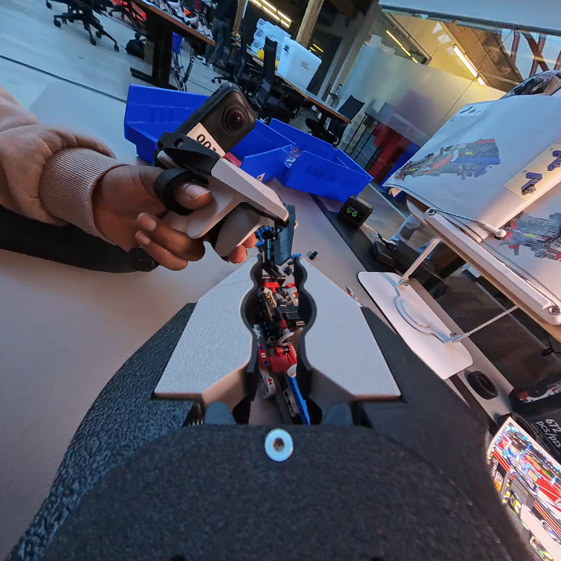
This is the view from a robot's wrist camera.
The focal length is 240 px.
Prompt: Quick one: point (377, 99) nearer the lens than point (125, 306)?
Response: no

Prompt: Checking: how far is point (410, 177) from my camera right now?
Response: ~42.0 cm

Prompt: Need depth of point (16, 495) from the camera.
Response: ~13.2 cm

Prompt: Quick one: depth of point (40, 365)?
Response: ~17.4 cm

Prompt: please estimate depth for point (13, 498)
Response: ~13.1 cm

